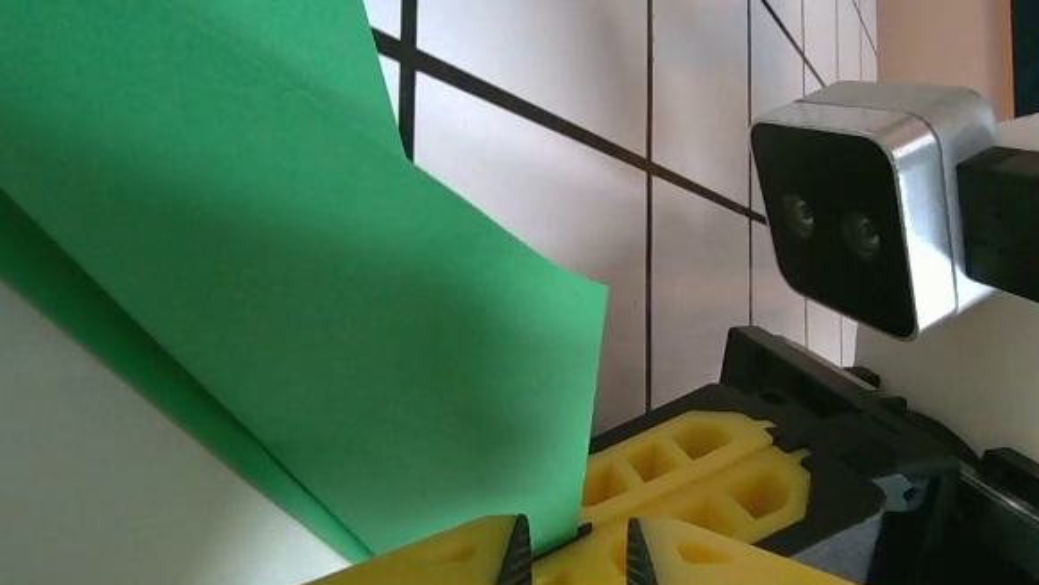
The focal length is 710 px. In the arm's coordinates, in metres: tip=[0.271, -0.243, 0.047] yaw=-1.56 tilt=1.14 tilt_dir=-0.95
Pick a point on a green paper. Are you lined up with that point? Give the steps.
Green paper: at (406, 358)
Spot straight below the gripper: (384, 516)
Error right in the picture: about -0.004 m
Error up in the picture: about 0.025 m
Picture right, in the arm's axes = (cos(yaw), sin(yaw)) = (cos(-1.56), sin(-1.56)) = (0.011, -1.000)
Picture up, in the arm's axes = (-sin(yaw), cos(yaw)) = (1.000, 0.011)
Move = error right * picture right + error up * picture up = -0.004 * (0.011, -1.000) + 0.025 * (1.000, 0.011) = (0.025, 0.004) m
New position = tip + move = (0.271, -0.243) + (0.025, 0.004) = (0.296, -0.239) m
Length of the move = sqrt(0.025^2 + 0.004^2) = 0.025 m
Lined up (within 0.02 m)? 0.025 >= 0.02, so no
